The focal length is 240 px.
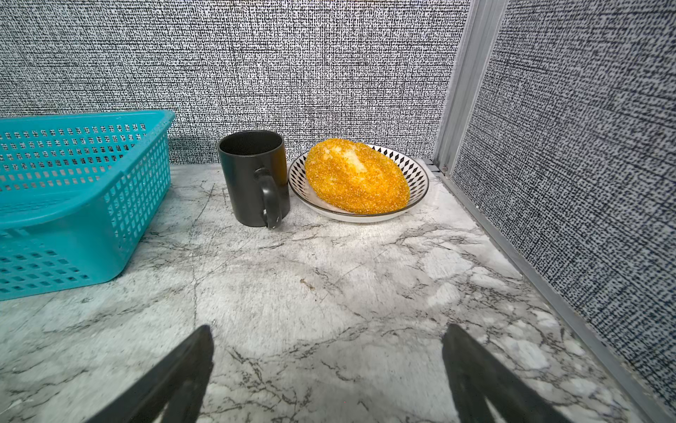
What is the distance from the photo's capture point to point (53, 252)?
20.6 centimetres

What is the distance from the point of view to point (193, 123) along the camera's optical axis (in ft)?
1.523

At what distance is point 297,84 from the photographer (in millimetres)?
444

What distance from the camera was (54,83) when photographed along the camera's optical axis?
41.7 centimetres

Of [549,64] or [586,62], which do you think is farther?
[549,64]

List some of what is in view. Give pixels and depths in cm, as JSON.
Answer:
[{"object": "black mug", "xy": [252, 176], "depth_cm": 27.8}, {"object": "yellow bun", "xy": [356, 176], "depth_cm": 30.5}, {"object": "patterned plate", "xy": [417, 176], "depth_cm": 36.6}, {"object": "teal basket", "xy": [120, 204], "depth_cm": 24.3}]

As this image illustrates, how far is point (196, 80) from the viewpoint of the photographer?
429mm

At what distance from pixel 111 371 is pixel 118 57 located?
46.0cm

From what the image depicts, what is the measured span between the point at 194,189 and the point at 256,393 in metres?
0.318

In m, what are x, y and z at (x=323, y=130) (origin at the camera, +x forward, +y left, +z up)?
(0.491, 0.014, 0.146)

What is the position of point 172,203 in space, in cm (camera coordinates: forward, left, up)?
(36.3, 24.2, 0.3)

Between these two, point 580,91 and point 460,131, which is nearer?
point 580,91

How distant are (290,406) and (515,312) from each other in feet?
0.707

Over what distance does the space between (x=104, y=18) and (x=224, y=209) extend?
13.73 inches

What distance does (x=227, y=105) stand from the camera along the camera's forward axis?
1.488 feet

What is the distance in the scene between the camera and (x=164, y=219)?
0.334 metres

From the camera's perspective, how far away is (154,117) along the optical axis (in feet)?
1.218
